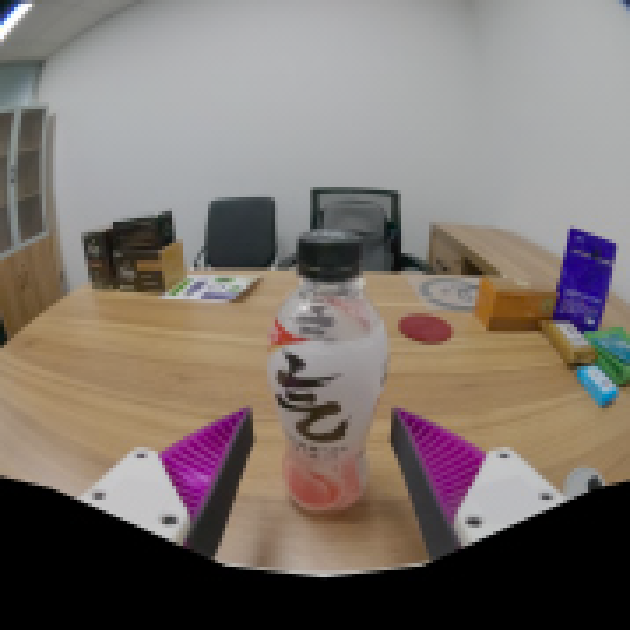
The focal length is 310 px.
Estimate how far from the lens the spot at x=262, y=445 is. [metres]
0.281 m, roughly.
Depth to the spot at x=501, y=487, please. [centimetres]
Somewhere near 7.4 cm.
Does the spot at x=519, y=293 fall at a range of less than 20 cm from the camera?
Nope
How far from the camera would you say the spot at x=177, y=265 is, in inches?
It's about 25.4 in away.
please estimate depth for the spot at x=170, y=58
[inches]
Maybe 49.6 in.
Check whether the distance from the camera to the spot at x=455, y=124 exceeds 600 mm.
Yep
